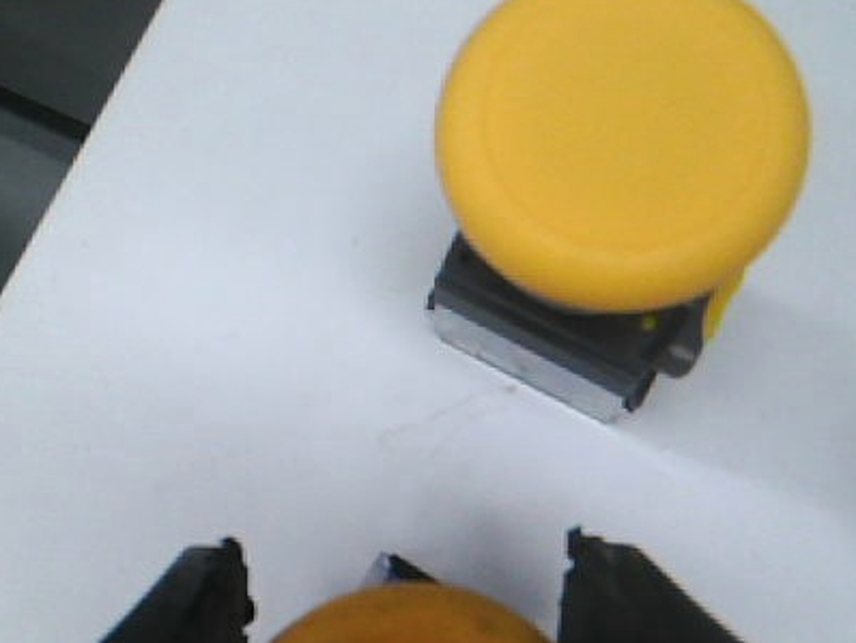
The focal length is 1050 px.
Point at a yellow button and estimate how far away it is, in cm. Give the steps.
Pixel: (626, 132)
Opposite edges: (437, 136), (807, 136)
Apparent span = 807 − 437 = 370 px
Actual span ≈ 3.8 cm
Depth = focal length × actual span / apparent span = 1050 × 3.8 / 370 = 10.8 cm
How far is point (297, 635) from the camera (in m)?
0.104
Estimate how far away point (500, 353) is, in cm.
16.7
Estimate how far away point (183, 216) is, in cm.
19.1
